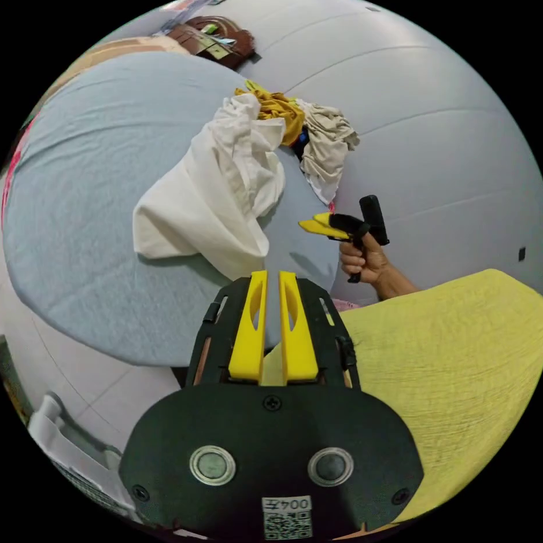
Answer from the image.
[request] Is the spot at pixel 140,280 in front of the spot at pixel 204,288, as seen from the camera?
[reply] yep
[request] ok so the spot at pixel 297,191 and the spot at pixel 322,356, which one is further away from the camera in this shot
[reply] the spot at pixel 297,191
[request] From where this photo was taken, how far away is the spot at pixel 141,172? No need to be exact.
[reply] 0.20m
